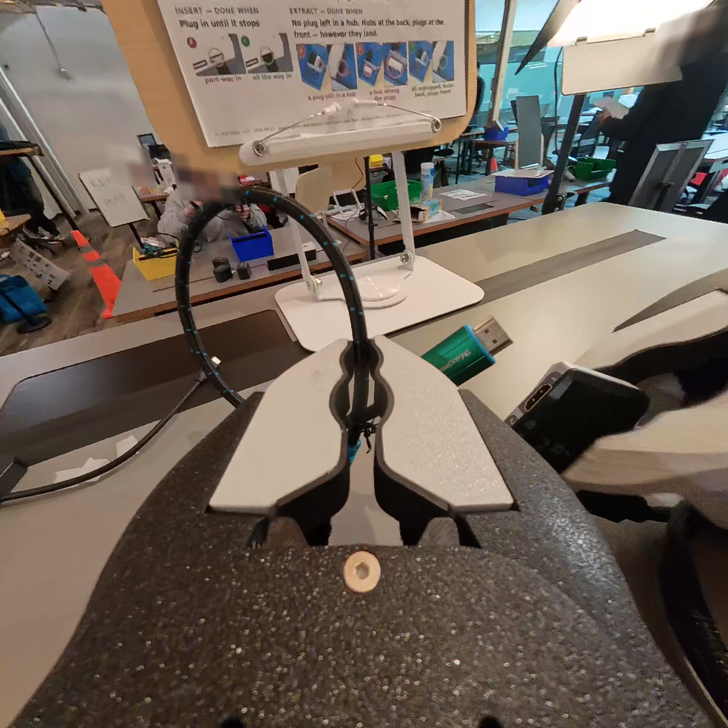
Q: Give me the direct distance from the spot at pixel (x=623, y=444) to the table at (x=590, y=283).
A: Approximately 33.4 cm
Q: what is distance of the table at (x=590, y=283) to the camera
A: Approximately 36.8 cm
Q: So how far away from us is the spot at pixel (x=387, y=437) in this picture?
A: Approximately 7.9 cm
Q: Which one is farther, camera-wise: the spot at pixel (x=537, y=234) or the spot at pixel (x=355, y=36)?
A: The spot at pixel (x=537, y=234)
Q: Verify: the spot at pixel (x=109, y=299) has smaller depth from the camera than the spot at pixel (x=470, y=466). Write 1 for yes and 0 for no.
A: 0
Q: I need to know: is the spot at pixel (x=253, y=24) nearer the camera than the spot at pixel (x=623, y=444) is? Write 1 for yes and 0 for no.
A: 0
